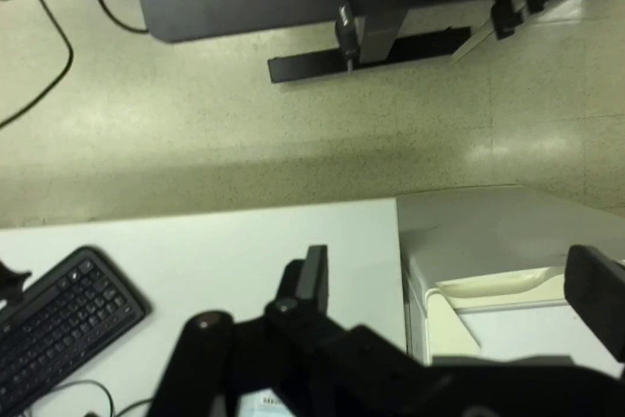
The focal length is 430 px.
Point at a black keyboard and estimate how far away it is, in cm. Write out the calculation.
Location: (63, 333)
Opposite edges: (19, 303), (73, 373)
Size in pixels = sqrt((73 - 19)**2 + (373 - 303)**2) = 88 px
Physical size ~ 14.3 cm
Depth = focal length * physical size / size in pixels = 430 * 14.3 / 88 = 69.9 cm
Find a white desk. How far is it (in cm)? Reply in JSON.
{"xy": [235, 243], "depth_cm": 71.9}
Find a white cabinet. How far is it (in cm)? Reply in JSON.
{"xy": [532, 333], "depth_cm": 60.8}
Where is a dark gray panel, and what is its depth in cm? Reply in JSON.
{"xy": [241, 18], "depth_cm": 48.5}
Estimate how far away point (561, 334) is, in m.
0.608
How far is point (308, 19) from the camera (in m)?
0.485
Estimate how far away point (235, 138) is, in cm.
140.3
